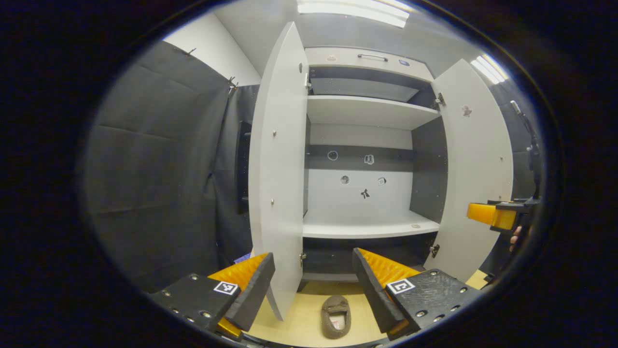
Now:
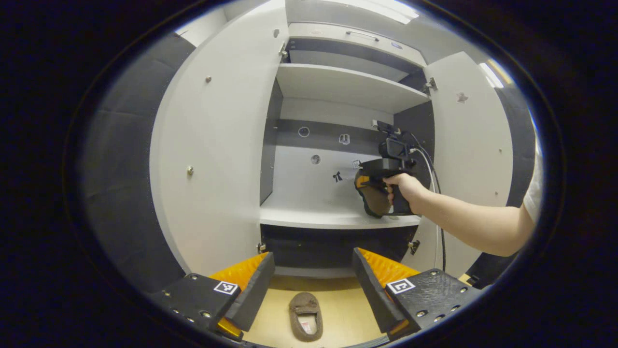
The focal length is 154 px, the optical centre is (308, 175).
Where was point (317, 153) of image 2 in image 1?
[346, 174]
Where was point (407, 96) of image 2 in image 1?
[420, 115]
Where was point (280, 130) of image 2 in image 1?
[311, 155]
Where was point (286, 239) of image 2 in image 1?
[320, 251]
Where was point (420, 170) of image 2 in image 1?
[437, 182]
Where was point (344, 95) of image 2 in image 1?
[365, 119]
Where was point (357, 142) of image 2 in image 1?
[380, 161]
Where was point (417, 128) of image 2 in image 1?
[432, 144]
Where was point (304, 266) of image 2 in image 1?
[338, 273]
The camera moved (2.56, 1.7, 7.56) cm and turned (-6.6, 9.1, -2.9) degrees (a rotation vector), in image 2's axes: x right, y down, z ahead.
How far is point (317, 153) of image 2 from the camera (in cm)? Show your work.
In image 1: (346, 174)
Lens distortion: small
Corrected for the turn = (346, 174) rotated by (6.6, -9.1, 2.9) degrees = (321, 158)
Shift in y = 158 - 153 = 5 px, too small to triangulate
Estimated depth ~ 54.9 cm
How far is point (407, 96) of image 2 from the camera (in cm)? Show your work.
In image 1: (420, 115)
Lens distortion: too large to triangulate
Estimated depth ~ 38.1 cm
